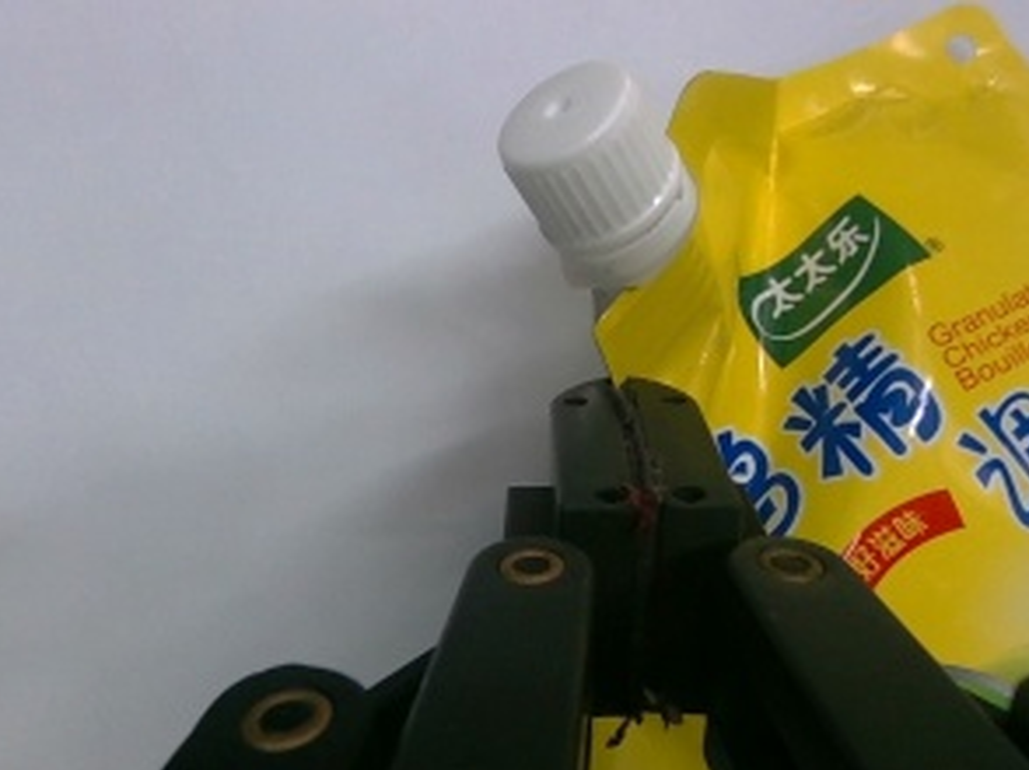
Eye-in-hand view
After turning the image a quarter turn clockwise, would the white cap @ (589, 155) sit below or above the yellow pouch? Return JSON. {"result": "above"}
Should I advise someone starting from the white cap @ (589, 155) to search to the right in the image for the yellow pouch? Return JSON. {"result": "yes"}
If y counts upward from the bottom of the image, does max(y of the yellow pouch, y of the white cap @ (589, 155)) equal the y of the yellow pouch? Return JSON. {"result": "no"}
